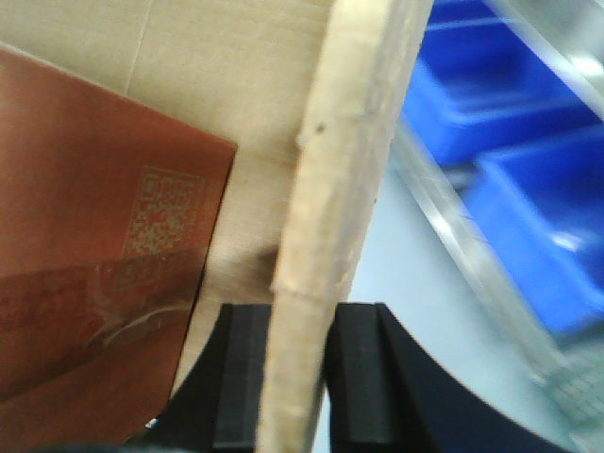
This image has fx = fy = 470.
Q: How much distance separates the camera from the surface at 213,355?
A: 83 mm
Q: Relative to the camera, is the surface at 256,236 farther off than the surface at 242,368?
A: yes
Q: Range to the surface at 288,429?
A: 73 mm
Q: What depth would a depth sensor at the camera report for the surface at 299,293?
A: 76 mm
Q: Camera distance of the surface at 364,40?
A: 72 mm
